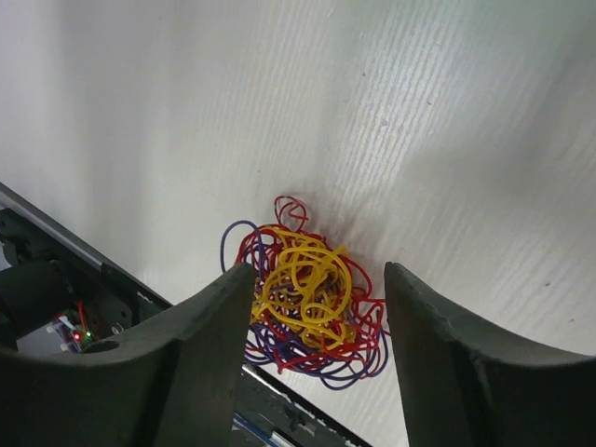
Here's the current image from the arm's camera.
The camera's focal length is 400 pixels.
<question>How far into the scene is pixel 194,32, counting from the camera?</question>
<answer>9 inches</answer>
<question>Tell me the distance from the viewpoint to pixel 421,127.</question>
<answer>7 inches</answer>
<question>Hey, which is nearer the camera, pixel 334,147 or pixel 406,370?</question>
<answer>Pixel 406,370</answer>
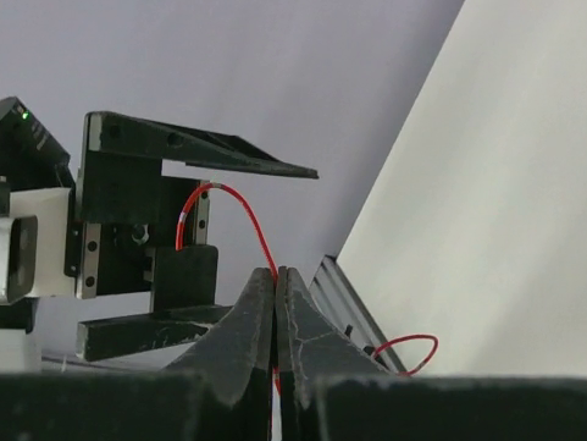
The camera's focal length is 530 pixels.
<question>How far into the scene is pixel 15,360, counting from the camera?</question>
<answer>16 inches</answer>
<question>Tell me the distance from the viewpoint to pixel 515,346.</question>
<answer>20 inches</answer>
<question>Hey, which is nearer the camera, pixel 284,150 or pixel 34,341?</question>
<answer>Pixel 34,341</answer>
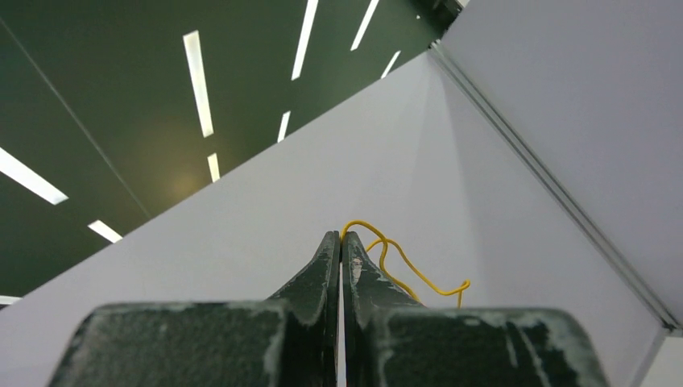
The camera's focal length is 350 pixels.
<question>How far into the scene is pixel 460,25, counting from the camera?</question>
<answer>34 inches</answer>
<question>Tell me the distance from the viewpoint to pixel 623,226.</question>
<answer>33 inches</answer>
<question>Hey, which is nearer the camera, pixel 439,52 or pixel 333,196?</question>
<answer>Pixel 333,196</answer>
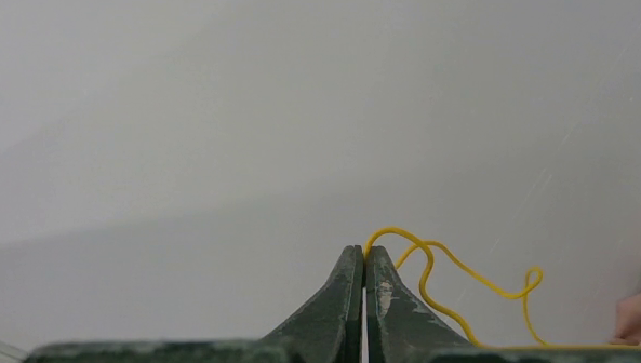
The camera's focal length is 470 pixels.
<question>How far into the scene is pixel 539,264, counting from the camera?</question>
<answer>21 inches</answer>
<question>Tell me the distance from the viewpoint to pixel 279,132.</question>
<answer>20 inches</answer>
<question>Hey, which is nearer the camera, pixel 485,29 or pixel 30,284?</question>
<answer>Pixel 485,29</answer>
